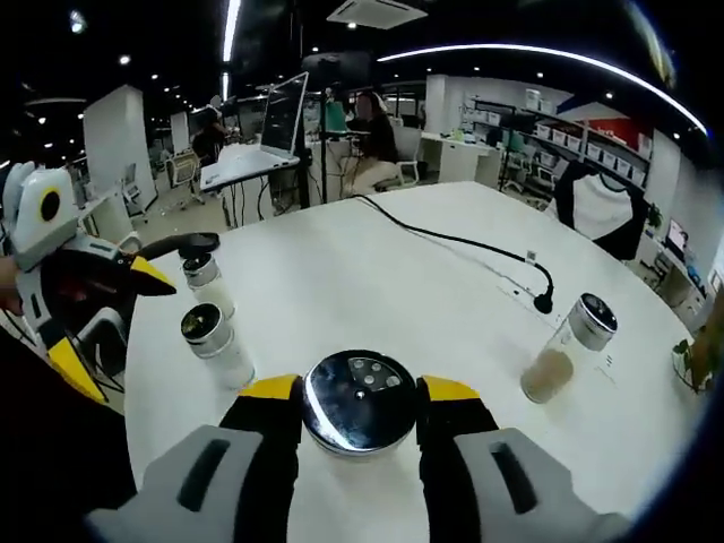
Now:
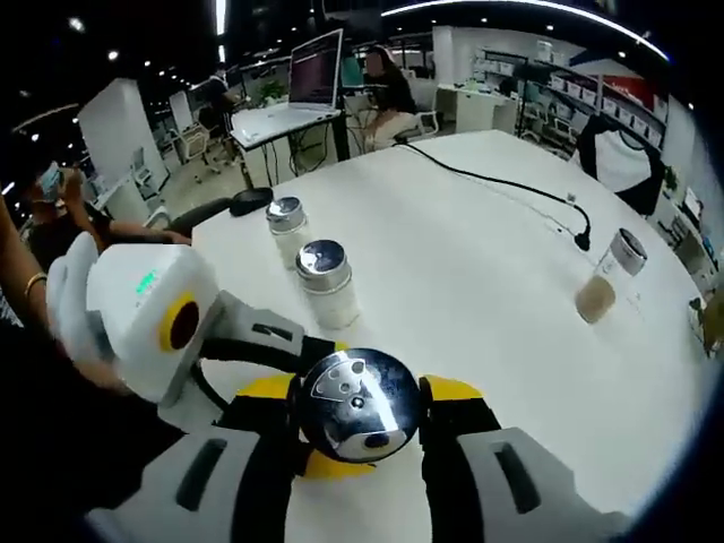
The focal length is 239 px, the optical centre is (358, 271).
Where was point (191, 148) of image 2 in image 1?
[180, 174]
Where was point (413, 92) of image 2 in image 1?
[397, 141]
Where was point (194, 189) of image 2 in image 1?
[177, 215]
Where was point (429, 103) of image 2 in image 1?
[412, 152]
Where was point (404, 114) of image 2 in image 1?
[384, 163]
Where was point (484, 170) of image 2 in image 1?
[441, 226]
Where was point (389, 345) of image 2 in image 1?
hidden
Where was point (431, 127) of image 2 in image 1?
[411, 177]
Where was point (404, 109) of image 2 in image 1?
[385, 157]
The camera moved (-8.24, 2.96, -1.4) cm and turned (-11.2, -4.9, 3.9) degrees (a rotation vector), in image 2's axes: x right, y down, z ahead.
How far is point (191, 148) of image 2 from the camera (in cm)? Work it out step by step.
Match in image 1: (180, 174)
Lens distortion: too large to triangulate
Estimated depth: about 248.3 cm
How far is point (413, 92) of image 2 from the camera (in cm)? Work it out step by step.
Match in image 1: (397, 141)
Lens distortion: too large to triangulate
Estimated depth: about 168.0 cm
